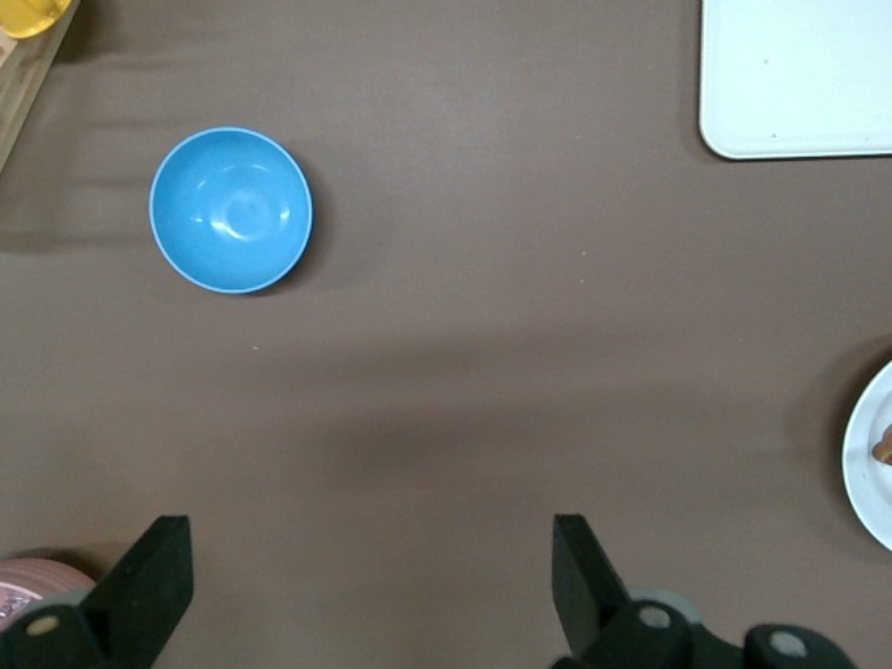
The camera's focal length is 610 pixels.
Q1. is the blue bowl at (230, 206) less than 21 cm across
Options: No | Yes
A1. Yes

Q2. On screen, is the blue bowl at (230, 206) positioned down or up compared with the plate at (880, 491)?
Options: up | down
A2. up

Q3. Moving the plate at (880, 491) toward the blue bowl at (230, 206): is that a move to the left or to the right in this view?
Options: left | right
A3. left

